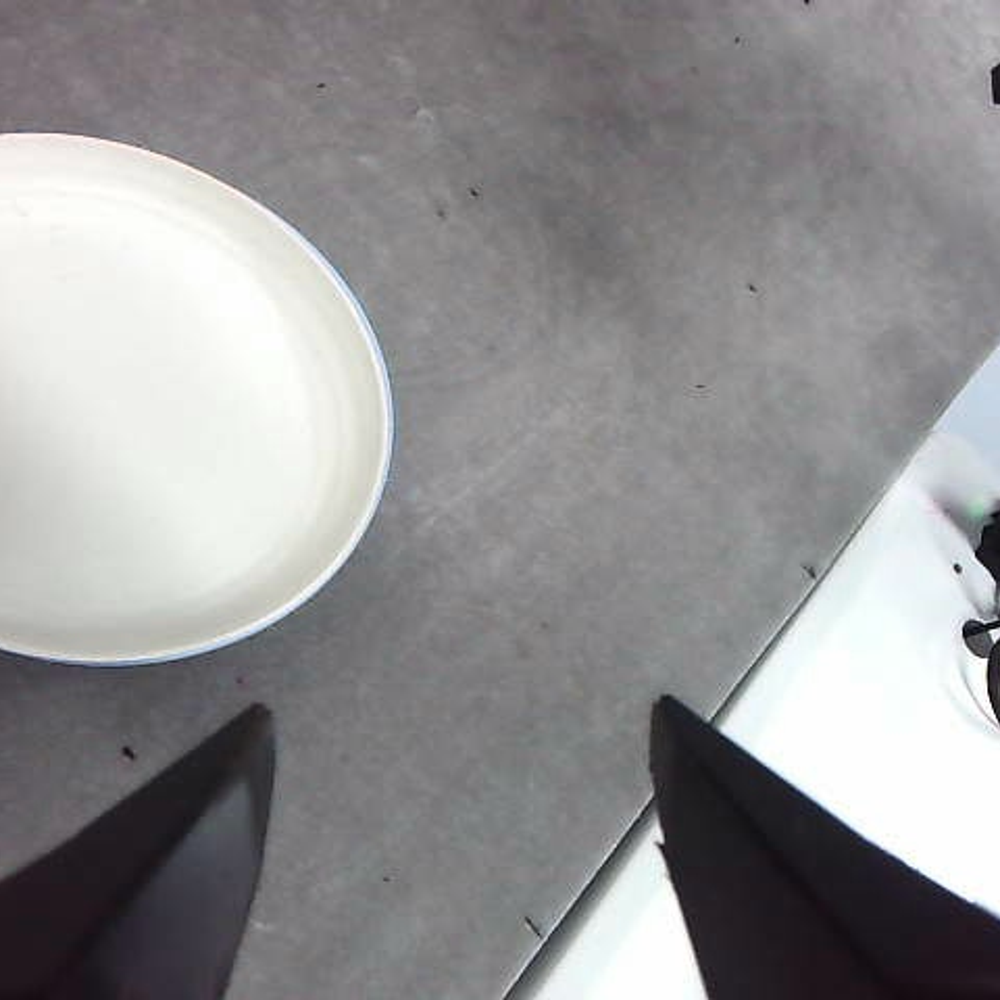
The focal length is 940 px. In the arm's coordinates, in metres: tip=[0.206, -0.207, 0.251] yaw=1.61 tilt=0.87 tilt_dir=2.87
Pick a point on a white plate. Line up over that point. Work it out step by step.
White plate: at (78, 398)
Where the gripper would land: (240, 880)
Offset right in the image ≈ -0.077 m
Offset up in the image ≈ 0.157 m
Image right, in the arm's axes = (cos(yaw), sin(yaw)) = (cos(1.61), sin(1.61)) = (-0.039, 0.999)
Image up, in the arm's axes = (-sin(yaw), cos(yaw)) = (-0.999, -0.039)
Move = offset right × image right + offset up × image up = -0.077 × (-0.039, 0.999) + 0.157 × (-0.999, -0.039) = (-0.154, -0.083) m
Goal = tip + move = (0.206, -0.207) + (-0.154, -0.083) = (0.052, -0.290) m
Length of the move = √((-0.154)² + (-0.083)²) = 0.175 m
Already lined up (within 0.02 m)? 0.175 ≥ 0.02, so no
